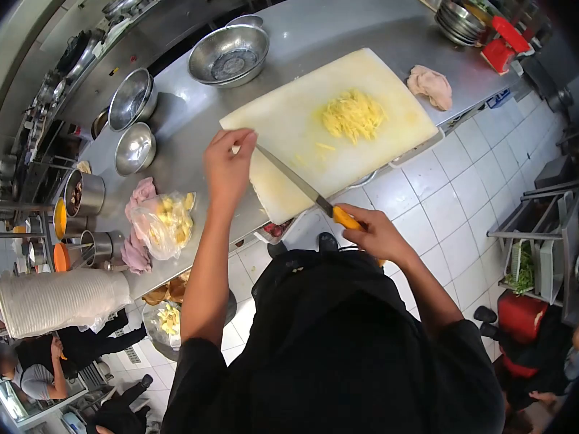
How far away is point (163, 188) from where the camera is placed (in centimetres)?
58.0

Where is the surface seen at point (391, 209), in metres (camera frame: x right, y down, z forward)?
(0.642, -0.050, 1.289)

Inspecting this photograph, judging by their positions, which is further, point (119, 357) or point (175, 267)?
point (119, 357)

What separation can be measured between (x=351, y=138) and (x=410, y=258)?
284mm

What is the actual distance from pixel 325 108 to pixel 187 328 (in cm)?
52.9

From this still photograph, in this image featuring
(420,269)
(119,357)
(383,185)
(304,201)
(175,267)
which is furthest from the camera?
(119,357)

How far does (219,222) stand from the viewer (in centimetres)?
31.1

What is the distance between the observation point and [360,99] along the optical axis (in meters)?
0.435

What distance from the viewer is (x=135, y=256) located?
52.9cm

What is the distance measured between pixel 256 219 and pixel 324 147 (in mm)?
230

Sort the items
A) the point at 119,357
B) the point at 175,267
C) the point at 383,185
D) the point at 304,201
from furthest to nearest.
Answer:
the point at 119,357 → the point at 383,185 → the point at 175,267 → the point at 304,201

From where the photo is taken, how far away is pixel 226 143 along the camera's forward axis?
1.009 feet

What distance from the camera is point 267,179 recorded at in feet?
1.583

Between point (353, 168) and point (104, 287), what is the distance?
739 millimetres

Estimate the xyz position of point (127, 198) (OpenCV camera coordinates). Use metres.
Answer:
(-0.551, -0.067, 0.608)

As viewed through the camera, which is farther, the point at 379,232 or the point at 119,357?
the point at 119,357

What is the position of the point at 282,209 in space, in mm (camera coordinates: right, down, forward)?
(-15, -17, 469)

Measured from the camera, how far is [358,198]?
132.0 centimetres

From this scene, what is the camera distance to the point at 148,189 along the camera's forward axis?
21.23 inches

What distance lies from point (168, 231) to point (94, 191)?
45.6 cm

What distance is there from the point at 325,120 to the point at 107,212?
0.764 meters

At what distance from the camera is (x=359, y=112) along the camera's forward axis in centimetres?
43.2

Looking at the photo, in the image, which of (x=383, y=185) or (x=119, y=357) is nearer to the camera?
(x=383, y=185)
